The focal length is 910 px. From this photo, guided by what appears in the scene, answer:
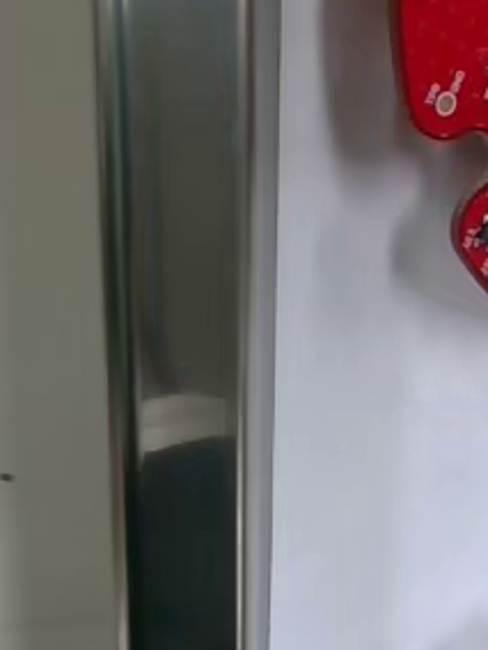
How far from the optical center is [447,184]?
0.126 meters

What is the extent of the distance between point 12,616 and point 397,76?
0.305 ft

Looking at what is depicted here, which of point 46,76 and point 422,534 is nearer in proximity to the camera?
point 46,76

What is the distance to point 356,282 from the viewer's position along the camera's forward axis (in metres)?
0.125

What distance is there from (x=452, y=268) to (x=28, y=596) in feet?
0.253

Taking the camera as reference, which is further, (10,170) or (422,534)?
(422,534)

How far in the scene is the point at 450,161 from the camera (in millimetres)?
125

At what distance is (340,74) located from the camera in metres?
0.119

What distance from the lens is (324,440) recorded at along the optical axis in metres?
0.130

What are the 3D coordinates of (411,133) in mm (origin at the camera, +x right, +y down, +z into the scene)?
(22, -25, 123)

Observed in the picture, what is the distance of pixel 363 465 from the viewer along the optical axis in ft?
0.434

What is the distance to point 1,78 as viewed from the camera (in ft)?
0.365

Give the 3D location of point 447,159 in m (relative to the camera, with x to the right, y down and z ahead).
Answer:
(0.028, -0.022, 0.125)

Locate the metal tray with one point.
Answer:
(184, 204)

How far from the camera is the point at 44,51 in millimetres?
112
